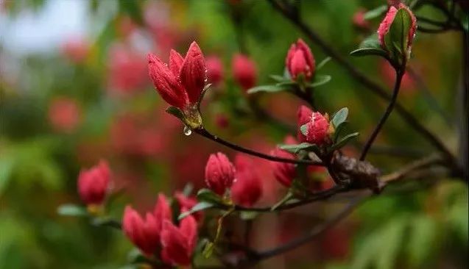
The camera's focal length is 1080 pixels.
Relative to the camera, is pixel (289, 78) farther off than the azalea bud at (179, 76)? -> Yes
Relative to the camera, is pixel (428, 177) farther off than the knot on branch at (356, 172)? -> Yes
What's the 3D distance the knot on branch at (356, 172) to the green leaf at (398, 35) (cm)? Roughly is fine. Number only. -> 7
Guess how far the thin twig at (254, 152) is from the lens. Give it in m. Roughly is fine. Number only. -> 0.44
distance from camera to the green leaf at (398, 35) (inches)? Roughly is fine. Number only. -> 17
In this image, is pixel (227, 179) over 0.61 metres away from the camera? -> No
